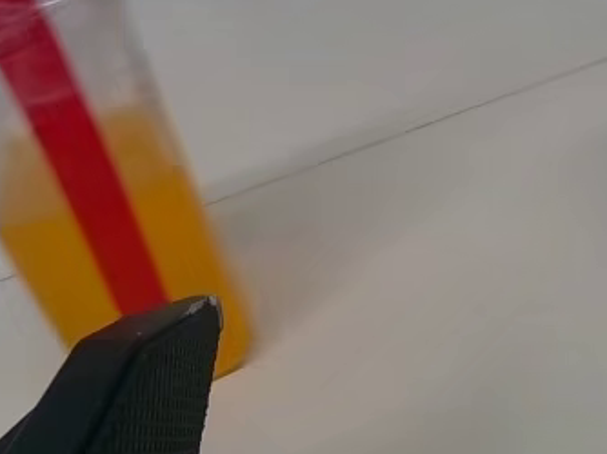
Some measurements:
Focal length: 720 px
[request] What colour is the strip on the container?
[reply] The strip is red.
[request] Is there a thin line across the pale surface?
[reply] Yes, a thin dark line.
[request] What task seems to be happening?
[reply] The gripper seems to be reaching for or handling a clear container of orange liquid.
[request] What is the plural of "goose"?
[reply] Geese
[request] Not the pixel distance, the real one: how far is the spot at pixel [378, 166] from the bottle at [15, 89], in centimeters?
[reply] about 14.3 centimetres
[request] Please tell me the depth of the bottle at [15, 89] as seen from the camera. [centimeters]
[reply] about 15.4 centimetres
